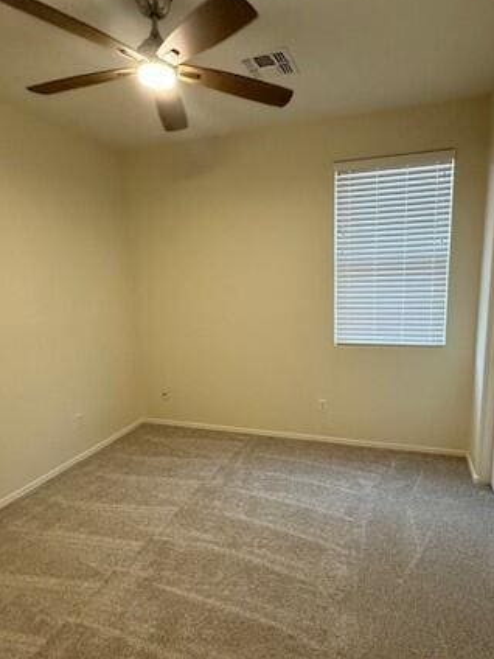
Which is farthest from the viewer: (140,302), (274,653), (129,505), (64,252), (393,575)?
(140,302)

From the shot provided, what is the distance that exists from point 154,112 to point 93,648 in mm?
3318

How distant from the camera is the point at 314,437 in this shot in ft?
12.1

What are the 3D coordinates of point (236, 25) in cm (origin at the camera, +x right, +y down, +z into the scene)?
(-3, -109, 152)

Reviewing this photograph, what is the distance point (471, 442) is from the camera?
308 centimetres

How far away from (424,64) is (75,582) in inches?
137

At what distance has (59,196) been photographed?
11.1 feet

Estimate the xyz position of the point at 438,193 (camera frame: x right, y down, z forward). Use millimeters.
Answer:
(1476, -1031, 3075)

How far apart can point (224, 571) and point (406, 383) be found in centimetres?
208

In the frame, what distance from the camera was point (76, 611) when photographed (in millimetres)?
1899

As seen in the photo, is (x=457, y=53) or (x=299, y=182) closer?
(x=457, y=53)

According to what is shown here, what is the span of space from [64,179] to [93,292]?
94 cm

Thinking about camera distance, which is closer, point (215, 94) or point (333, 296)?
point (215, 94)

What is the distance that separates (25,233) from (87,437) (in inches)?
69.1

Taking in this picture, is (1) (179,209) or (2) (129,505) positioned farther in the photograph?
(1) (179,209)

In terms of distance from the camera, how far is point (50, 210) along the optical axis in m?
3.30

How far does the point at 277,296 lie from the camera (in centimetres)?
366

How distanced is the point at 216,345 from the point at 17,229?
1842 mm

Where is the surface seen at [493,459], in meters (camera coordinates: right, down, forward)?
(1.74, 0.92, 2.71)

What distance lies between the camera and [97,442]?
12.3 feet

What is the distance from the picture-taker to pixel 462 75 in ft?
8.40

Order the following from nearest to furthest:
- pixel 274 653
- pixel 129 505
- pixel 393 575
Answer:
1. pixel 274 653
2. pixel 393 575
3. pixel 129 505

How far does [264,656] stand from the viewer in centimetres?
159
